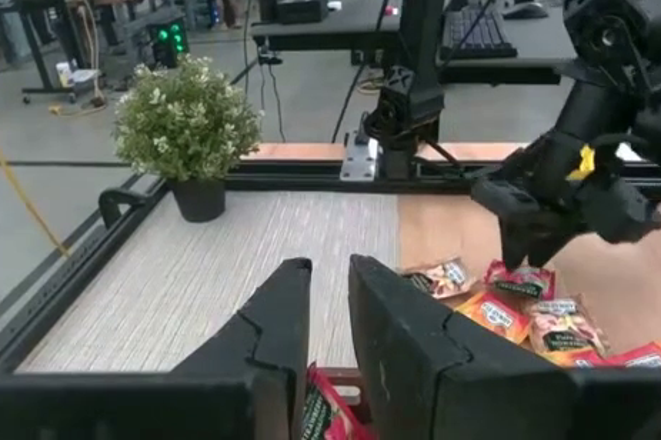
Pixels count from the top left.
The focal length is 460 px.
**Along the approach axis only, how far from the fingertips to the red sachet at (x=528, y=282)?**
The red sachet at (x=528, y=282): 314 millimetres.

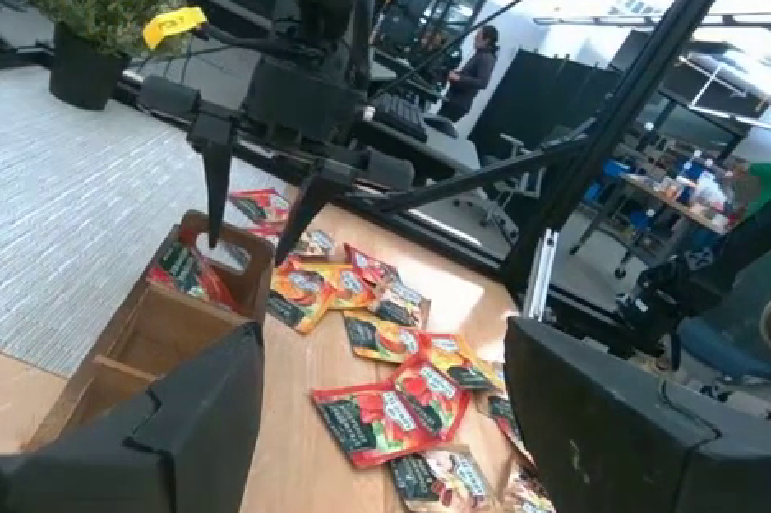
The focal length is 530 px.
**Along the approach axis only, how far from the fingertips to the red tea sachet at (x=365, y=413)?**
The red tea sachet at (x=365, y=413): 208 millimetres.

